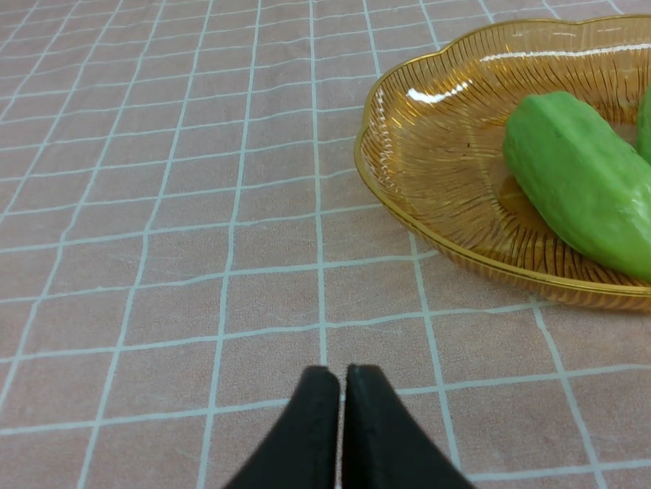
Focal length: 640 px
**Question:** Please report the distance between the lens and pixel [495, 355]. Tell me briefly.
**Answer:** I'd say 267 millimetres.

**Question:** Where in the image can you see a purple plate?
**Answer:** I can't spot any purple plate.

